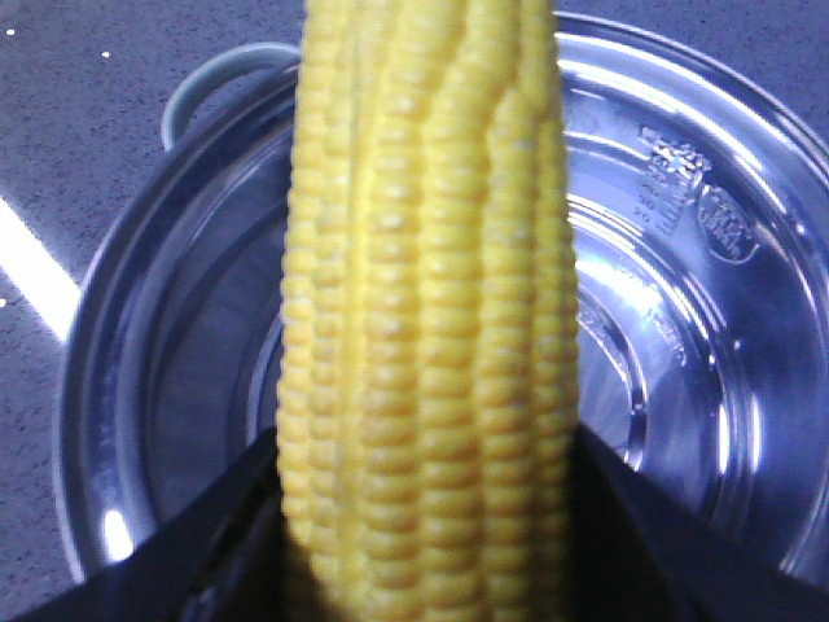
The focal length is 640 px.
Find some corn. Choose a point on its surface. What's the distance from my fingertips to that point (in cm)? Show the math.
Where the fingertips would meet: at (426, 470), depth ~ 11.7 cm
Corn: at (428, 389), depth ~ 8.1 cm
Ahead = object depth - fingertip depth = 8.1 - 11.7 = -3.6 cm
Right of the fingertips ~ -0.1 cm
Down from the fingertips ~ -2.0 cm
Straight-line distance = sqrt(ahead**2 + right**2 + down**2) = sqrt((-3.6)**2 + (-0.1)**2 + (-2.0)**2) = 4.1 cm
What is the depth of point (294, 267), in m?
0.09
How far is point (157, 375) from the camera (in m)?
0.20
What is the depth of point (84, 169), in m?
0.40
